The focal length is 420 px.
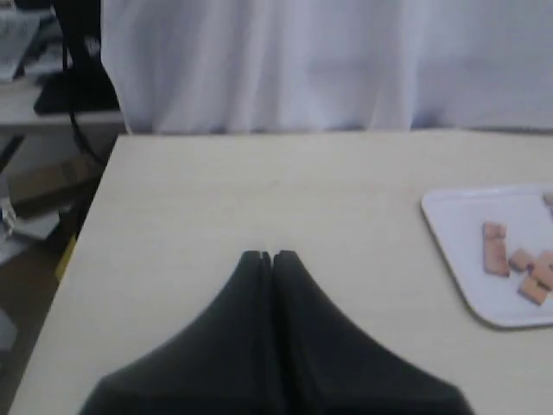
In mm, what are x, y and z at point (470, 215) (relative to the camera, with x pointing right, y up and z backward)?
(257, -36, -563)

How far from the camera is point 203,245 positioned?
1.750 ft

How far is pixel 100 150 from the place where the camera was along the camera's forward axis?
2.734 feet

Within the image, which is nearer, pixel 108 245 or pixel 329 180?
pixel 108 245

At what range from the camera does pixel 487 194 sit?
58.9 cm

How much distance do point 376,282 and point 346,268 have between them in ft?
0.120

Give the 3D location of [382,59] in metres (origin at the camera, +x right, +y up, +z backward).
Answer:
(0.159, 0.191, -0.632)

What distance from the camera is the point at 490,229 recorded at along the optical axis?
0.541m

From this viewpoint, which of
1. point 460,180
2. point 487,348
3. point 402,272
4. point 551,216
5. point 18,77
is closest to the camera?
point 487,348

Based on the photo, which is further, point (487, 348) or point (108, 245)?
point (108, 245)

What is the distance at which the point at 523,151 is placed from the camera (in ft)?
2.199

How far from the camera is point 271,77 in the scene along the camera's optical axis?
65.0cm

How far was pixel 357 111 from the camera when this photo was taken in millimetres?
695

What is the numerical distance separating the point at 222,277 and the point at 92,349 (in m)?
0.149

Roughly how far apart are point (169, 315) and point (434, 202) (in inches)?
14.55

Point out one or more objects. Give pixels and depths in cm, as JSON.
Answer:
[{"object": "tray", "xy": [458, 217], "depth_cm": 56.0}]

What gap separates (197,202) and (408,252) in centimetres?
28.6

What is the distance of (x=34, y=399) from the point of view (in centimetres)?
39.4
